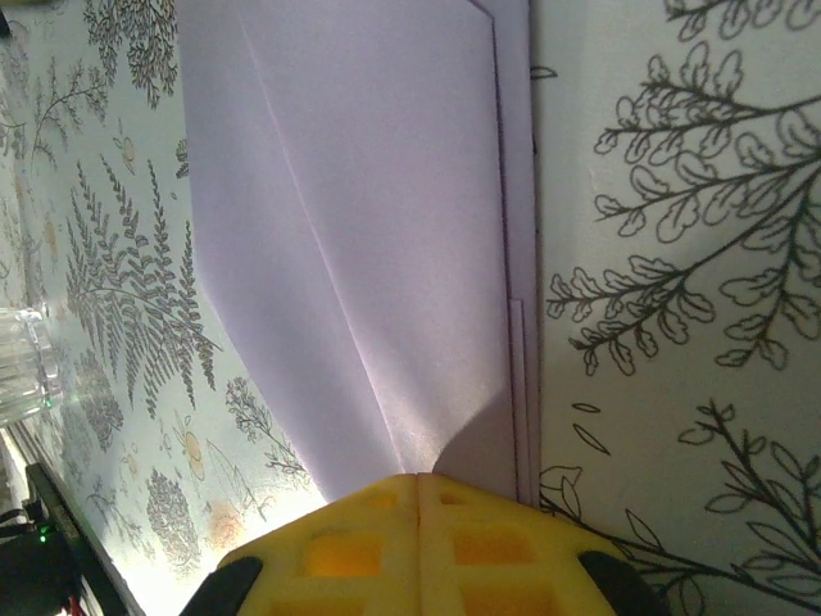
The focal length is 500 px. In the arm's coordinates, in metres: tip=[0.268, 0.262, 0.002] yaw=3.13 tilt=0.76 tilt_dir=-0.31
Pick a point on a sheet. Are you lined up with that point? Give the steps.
Sheet: at (359, 218)
Spot straight below the gripper: (425, 495)
Error right in the picture ≈ -0.013 m
Error up in the picture ≈ 0.051 m
Picture right, in the arm's axes = (cos(yaw), sin(yaw)) = (cos(3.13), sin(3.13)) = (-1.000, 0.012)
Picture up, in the arm's axes = (-sin(yaw), cos(yaw)) = (-0.012, -1.000)
Move = error right · picture right + error up · picture up = -0.013 · (-1.000, 0.012) + 0.051 · (-0.012, -1.000) = (0.012, -0.051) m
Goal = tip + move = (0.268, 0.262) + (0.012, -0.051) = (0.280, 0.211) m
Length of the move = √(0.012² + (-0.051)²) = 0.052 m
Lined up (within 0.02 m)? 0.052 ≥ 0.02, so no
